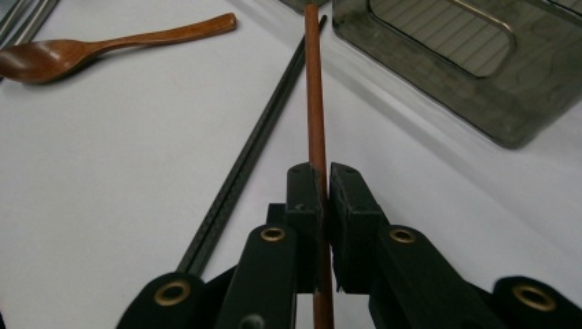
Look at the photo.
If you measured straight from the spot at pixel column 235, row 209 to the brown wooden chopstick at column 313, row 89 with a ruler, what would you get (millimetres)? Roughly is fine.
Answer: approximately 89mm
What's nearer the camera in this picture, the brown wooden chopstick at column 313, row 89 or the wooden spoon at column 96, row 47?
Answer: the brown wooden chopstick
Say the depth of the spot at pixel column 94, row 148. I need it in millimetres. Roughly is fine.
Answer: approximately 197mm
